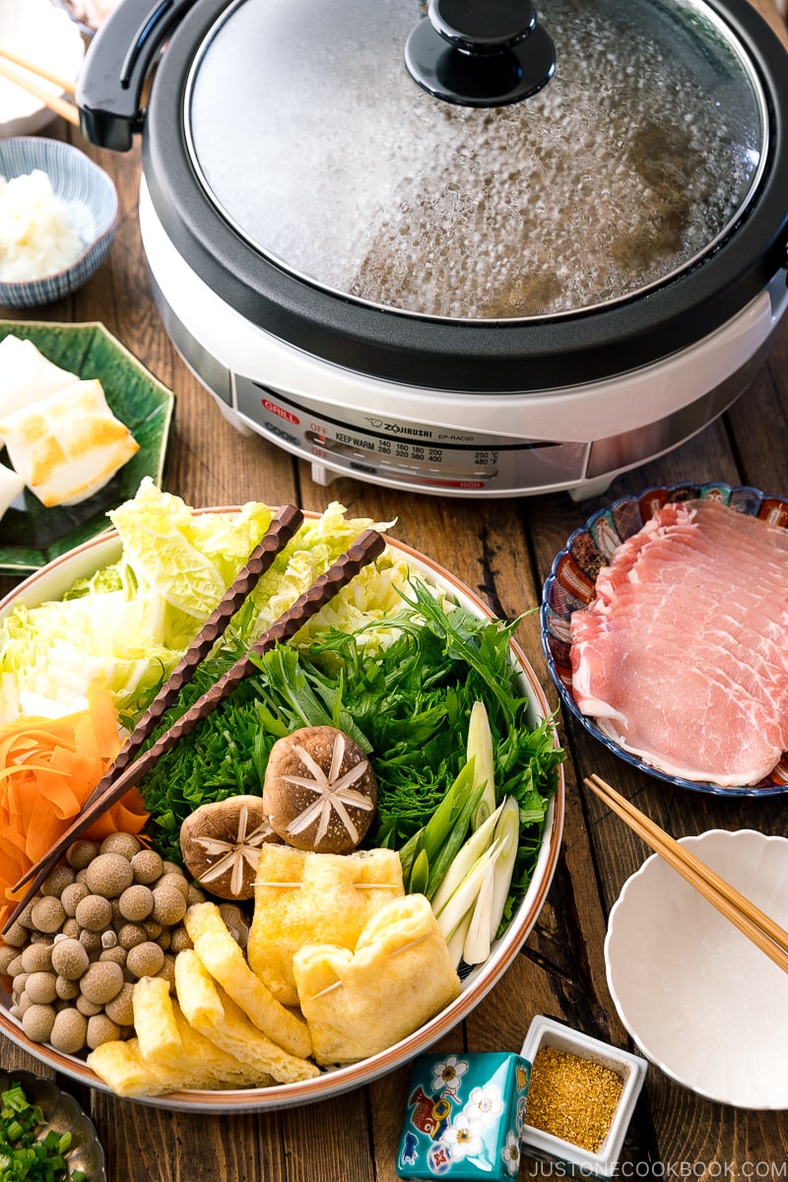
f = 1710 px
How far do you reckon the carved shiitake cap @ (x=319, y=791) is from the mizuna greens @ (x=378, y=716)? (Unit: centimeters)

7.0 cm

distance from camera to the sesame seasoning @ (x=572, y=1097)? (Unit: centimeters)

82.8 cm

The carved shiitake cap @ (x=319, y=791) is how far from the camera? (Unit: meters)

0.830 m

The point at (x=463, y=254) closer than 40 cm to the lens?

No

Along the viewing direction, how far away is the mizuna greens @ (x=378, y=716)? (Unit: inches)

34.9 in

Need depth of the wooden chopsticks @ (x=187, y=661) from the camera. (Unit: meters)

0.887 m

